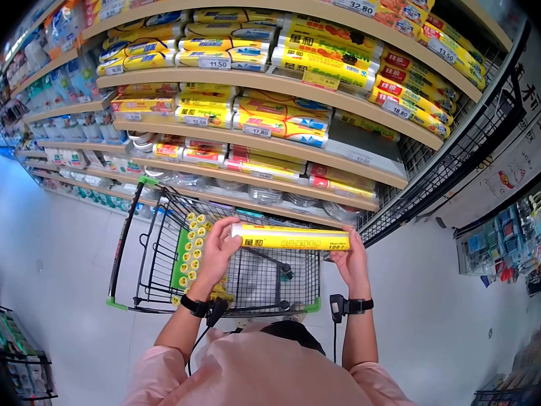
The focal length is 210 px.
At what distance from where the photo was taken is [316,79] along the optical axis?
45.3 centimetres

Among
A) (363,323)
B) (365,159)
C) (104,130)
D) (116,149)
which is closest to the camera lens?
(363,323)

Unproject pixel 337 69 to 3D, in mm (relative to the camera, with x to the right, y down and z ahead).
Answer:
(157, -323, 409)

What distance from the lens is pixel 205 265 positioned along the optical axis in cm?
40.2

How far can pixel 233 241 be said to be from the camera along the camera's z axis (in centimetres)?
40.5

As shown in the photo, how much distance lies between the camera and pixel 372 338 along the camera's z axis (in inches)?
14.03

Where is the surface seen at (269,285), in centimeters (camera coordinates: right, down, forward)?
(-0.9, 45.6, 109.0)

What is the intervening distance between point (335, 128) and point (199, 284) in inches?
31.21

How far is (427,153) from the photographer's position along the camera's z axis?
619 mm

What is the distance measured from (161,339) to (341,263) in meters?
0.465

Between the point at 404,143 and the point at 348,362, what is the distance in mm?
849

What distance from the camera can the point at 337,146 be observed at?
2.119 feet

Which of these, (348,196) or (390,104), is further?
(348,196)

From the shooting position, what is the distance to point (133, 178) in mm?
1122

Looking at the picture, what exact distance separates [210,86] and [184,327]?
669mm

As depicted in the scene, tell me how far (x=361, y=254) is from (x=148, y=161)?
100.8 centimetres

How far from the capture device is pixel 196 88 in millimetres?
585

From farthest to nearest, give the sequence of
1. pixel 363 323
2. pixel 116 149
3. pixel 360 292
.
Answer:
pixel 116 149, pixel 360 292, pixel 363 323

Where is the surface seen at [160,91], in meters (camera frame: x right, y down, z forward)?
(-0.404, -0.411, 0.608)

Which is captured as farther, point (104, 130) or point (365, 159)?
point (104, 130)

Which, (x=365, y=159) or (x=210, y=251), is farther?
(x=365, y=159)

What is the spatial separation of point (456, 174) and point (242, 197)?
3.304 ft

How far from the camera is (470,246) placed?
4.662ft
